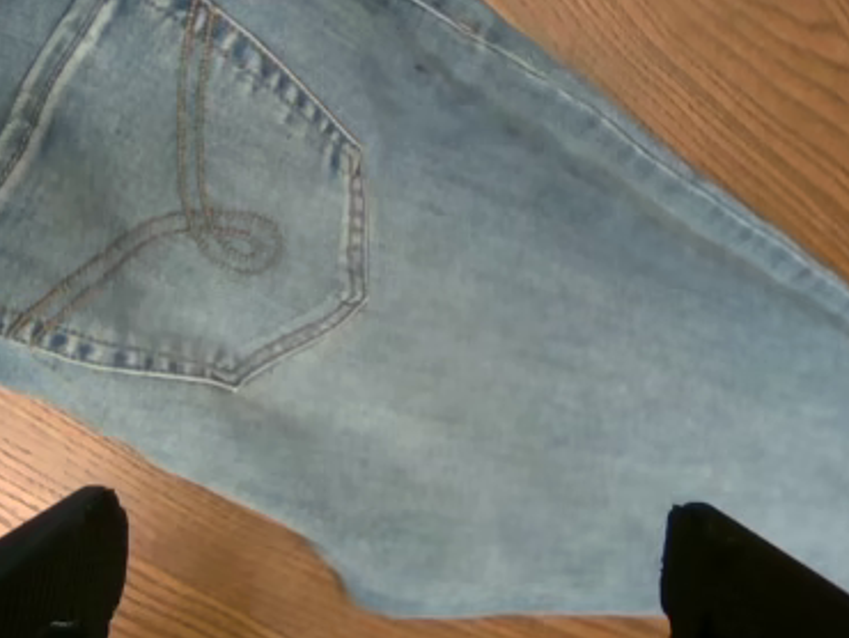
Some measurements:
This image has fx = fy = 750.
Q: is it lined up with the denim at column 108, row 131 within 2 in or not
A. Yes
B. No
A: B
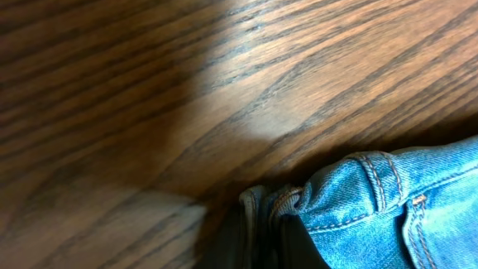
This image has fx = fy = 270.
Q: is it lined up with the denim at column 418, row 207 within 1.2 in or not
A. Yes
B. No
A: B
